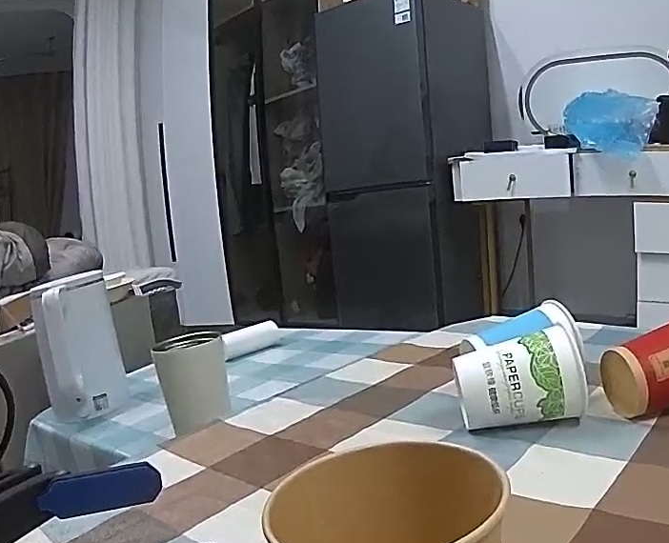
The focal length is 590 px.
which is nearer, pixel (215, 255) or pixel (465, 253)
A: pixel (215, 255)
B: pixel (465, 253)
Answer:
B
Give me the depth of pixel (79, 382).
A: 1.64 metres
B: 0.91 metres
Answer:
B
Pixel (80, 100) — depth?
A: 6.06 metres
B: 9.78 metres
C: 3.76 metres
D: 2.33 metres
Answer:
C
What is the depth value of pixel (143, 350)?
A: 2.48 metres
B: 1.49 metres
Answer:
B
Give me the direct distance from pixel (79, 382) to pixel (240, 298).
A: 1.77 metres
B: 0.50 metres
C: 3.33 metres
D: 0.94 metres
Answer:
C
